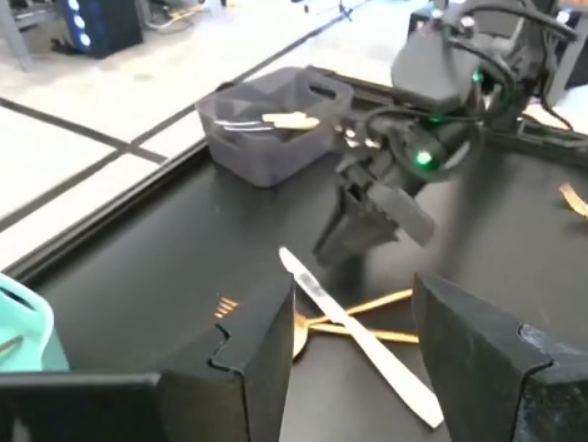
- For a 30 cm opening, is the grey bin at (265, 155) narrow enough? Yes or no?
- Yes.
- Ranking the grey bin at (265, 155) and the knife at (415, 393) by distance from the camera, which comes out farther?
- The grey bin.
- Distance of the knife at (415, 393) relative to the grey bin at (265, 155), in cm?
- 31.7 cm.
